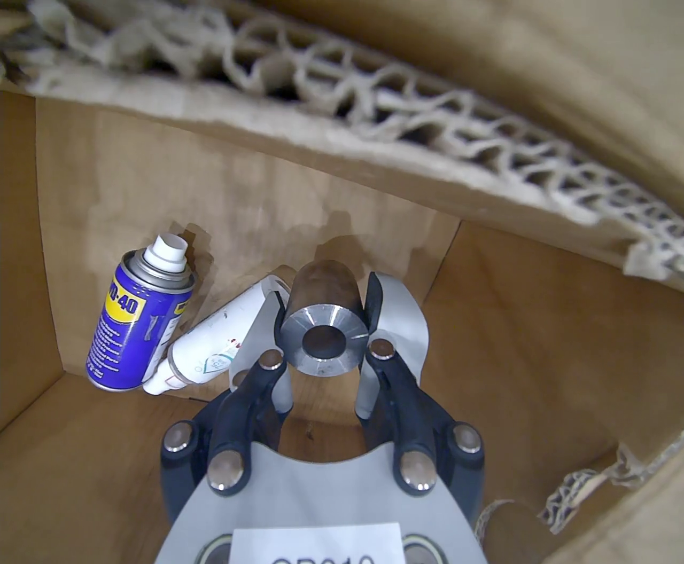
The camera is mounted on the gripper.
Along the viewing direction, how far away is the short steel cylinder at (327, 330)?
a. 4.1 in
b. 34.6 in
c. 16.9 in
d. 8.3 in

a. 4.1 in

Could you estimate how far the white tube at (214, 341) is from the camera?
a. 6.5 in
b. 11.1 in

a. 6.5 in

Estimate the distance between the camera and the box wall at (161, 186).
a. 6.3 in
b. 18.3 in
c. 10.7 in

a. 6.3 in

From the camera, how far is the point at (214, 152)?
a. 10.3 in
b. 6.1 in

b. 6.1 in

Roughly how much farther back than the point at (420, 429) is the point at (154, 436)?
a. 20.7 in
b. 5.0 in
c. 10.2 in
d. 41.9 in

b. 5.0 in

